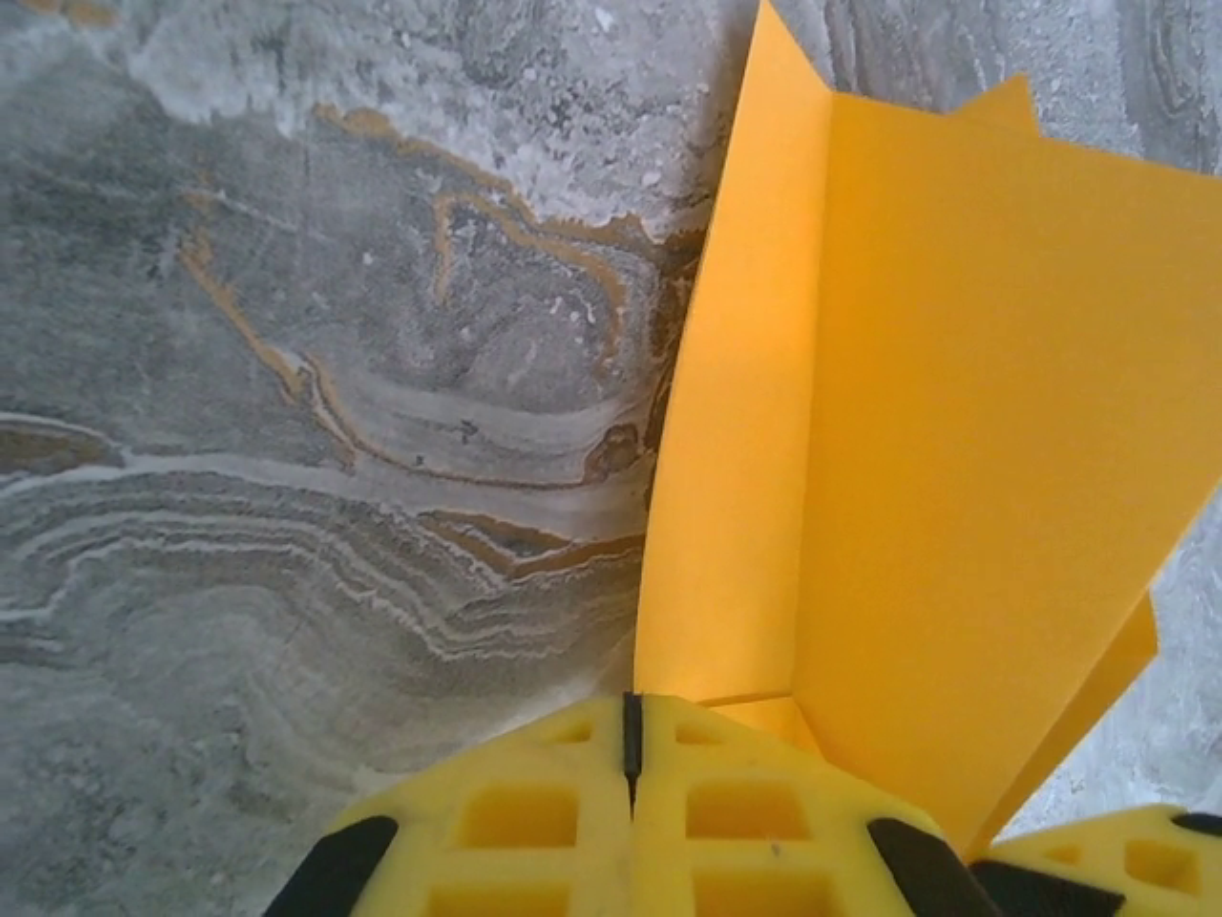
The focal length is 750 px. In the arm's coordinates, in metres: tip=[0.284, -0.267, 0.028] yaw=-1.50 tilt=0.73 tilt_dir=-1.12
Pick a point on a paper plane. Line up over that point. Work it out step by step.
Paper plane: at (955, 423)
Spot straight below the gripper: (561, 695)
Gap right in the picture ≈ 0.049 m
Gap up in the picture ≈ 0.037 m
Picture right, in the arm's axes = (cos(yaw), sin(yaw)) = (cos(-1.50), sin(-1.50)) = (0.071, -0.997)
Picture up, in the arm's axes = (-sin(yaw), cos(yaw)) = (0.997, 0.071)
Move = gap right × picture right + gap up × picture up = 0.049 × (0.071, -0.997) + 0.037 × (0.997, 0.071) = (0.040, -0.046) m
Goal = tip + move = (0.284, -0.267) + (0.040, -0.046) = (0.324, -0.313) m
Distance to move = √(0.040² + (-0.046)²) = 0.061 m
Already lined up (within 0.02 m)? 0.061 ≥ 0.02, so no
